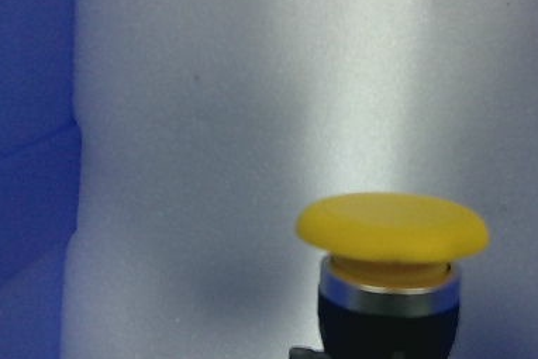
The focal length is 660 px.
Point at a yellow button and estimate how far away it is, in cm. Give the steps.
Pixel: (359, 227)
Opposite edges: (296, 228), (486, 228)
Span in the image = 486 - 296 = 190 px
Real span ≈ 4.2 cm
Depth = focal length × real span / span in the image = 660 × 4.2 / 190 = 14.6 cm
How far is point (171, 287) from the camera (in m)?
0.199
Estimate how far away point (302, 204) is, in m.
0.193
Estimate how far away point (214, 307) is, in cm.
20.0
